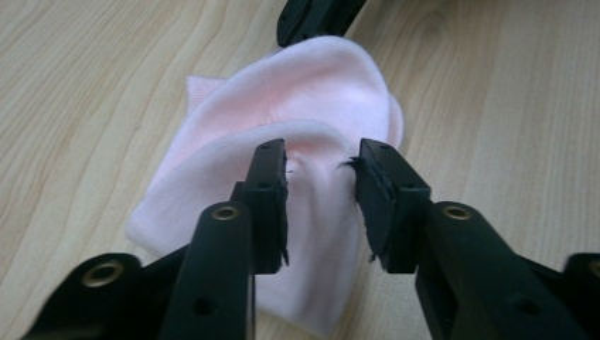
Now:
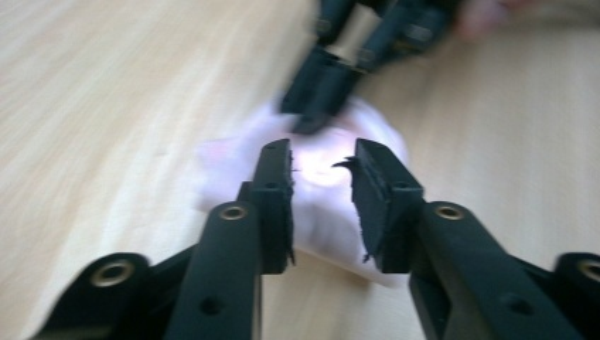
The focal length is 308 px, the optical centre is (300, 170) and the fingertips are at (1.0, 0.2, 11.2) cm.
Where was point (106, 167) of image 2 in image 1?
[76, 142]
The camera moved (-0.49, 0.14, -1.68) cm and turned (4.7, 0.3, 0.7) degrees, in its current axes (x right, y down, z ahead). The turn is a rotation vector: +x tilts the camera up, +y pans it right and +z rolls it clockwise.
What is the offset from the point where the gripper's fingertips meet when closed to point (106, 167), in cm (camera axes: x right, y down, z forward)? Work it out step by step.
Same point in image 1: (76, 142)
Lens distortion: small
Without the rotation = (76, 142) rotated by (-4.7, -0.3, -0.7) degrees = (74, 170)
Disparity in x = 74 - 106 = -32 px
Pixels from centre = 74 - 300 = -226 px
Depth = (focal length * move right - pixels from centre * move ahead) / disparity = (308 * (-0.49) - (-226) * (-1.68)) / (-32) = (-150.92 - 379.68) / (-32) = -530.6 / (-32) = 16.6 cm
Right of the camera = (x - centre x) * depth / focal length = (106 - 300) * 16.6 / 308 = -10.5 cm
Down from the camera = (y - centre y) * depth / focal length = (167 - 170) * 16.6 / 308 = -0.2 cm
Offset = (right, down, depth) - fingertips = (-10.5, -0.2, 16.6) - (1.0, 0.2, 11.2) = (-11.5, -0.4, 5.4) cm
Between the fingers? no
